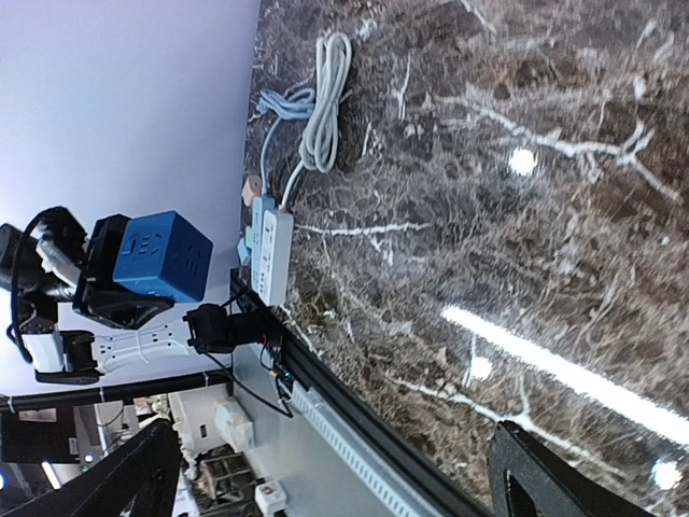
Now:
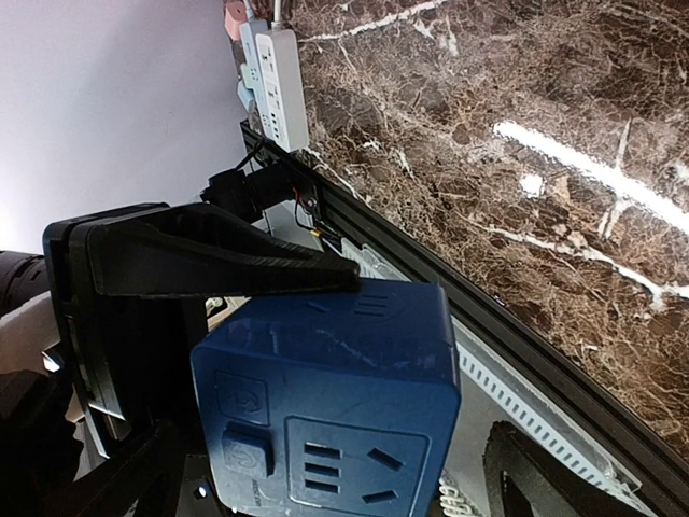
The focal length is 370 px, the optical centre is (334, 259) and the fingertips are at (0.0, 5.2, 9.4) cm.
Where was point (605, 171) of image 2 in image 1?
[466, 345]
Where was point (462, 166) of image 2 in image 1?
[385, 337]
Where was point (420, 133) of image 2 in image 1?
[362, 311]
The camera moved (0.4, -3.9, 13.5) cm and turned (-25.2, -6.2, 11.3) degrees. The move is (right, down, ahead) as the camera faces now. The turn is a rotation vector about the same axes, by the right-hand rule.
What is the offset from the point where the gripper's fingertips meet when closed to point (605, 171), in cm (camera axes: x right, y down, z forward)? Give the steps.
In image 1: (466, 345)
Lens distortion: too large to triangulate
Depth ≈ 16.1 cm
Right of the camera ≈ 14.9 cm
Down from the camera ≈ -4.8 cm
From the fingertips = (right, down, depth) − fingertips = (14.9, -4.8, 16.1) − (0.0, 5.2, 9.4) = (14.9, -10.0, 6.7) cm
If I closed now, would that point be between the fingertips? no
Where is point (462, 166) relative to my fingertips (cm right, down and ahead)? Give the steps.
In image 1: (385, 337)
Lens distortion: too large to triangulate
Depth ≈ 26.1 cm
Right of the camera ≈ 9.6 cm
Down from the camera ≈ -7.0 cm
From the fingertips = (right, down, depth) − fingertips = (9.6, -7.0, 26.1) − (0.0, 5.2, 9.4) = (9.6, -12.2, 16.7) cm
If I closed now, would that point be between the fingertips? no
